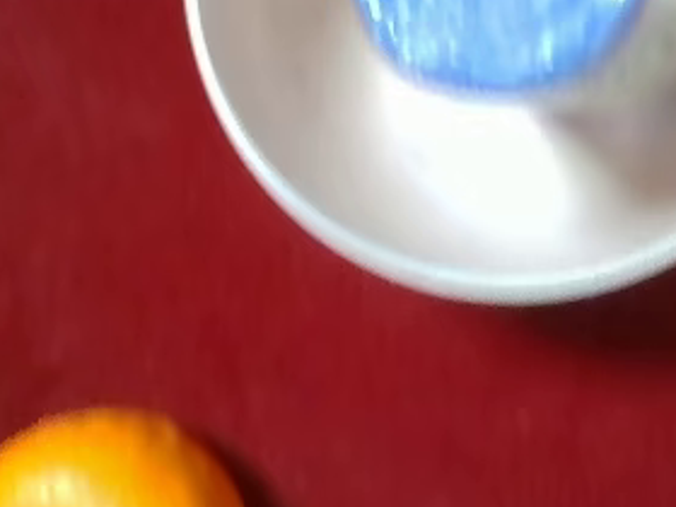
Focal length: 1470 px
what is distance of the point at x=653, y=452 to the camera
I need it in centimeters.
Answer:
about 39.3 centimetres
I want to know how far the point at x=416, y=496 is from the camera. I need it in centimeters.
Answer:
about 40.9 centimetres
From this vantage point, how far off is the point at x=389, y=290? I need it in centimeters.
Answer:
about 40.7 centimetres
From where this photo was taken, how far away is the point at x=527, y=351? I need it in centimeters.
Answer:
about 39.9 centimetres
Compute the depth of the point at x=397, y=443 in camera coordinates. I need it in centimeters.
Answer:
about 40.9 centimetres
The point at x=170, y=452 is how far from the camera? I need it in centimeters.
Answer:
about 39.1 centimetres
